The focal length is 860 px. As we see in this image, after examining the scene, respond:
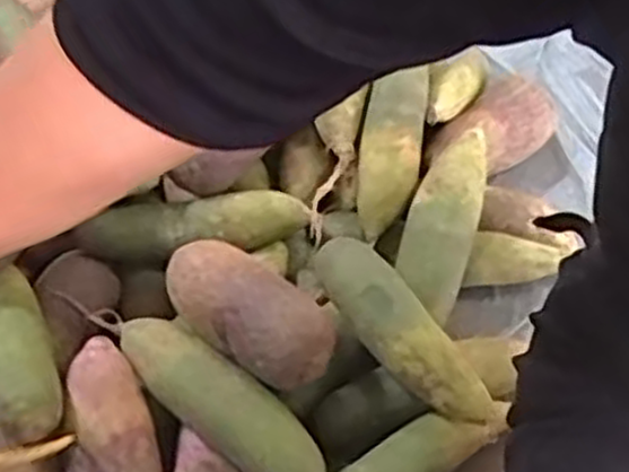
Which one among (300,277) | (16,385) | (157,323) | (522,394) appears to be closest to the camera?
(522,394)

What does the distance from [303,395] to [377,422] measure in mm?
64

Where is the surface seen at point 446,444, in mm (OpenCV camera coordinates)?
(104, 162, 673)

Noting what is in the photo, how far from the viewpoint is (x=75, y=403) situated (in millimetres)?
657

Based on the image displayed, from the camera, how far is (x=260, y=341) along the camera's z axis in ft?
2.150

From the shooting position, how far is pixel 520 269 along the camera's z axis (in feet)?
2.550

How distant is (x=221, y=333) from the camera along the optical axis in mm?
680

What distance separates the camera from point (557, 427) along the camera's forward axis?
368 mm

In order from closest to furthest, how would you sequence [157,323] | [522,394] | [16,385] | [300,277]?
[522,394] < [16,385] < [157,323] < [300,277]

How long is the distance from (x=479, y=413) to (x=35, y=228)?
1.304 feet

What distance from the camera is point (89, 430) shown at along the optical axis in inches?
25.68

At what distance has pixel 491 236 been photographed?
785 millimetres

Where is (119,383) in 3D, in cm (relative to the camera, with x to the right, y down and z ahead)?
(-14.9, 11.3, 67.3)

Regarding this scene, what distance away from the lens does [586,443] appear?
1.132 ft

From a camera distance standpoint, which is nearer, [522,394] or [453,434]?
[522,394]

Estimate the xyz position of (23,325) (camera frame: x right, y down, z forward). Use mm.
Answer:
(-229, 71, 696)

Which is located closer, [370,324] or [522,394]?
[522,394]

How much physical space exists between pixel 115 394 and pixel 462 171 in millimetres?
342

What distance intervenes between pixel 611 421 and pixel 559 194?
21.89 inches

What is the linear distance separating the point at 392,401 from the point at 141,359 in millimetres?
203

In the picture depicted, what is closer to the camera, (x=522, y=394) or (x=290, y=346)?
(x=522, y=394)

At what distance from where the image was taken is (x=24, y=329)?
69.4 centimetres

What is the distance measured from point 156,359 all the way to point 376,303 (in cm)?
17.7
